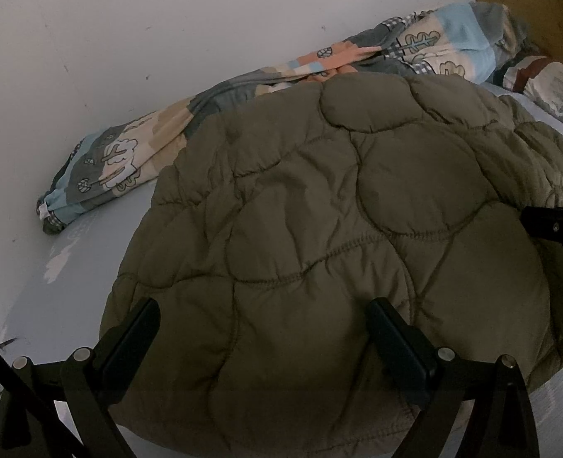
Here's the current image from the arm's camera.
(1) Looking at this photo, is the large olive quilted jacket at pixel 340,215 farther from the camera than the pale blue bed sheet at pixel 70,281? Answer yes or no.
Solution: no
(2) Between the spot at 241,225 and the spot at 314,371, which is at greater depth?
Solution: the spot at 241,225
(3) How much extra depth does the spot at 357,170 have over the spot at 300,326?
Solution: 4.0 cm
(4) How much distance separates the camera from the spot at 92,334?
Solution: 26.0 cm
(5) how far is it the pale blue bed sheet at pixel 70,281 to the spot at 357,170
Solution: 53.1 cm
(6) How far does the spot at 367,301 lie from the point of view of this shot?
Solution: 11.6 cm
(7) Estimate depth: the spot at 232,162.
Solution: 20.9 cm
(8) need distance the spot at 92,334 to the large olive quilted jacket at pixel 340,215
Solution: 35.0 cm
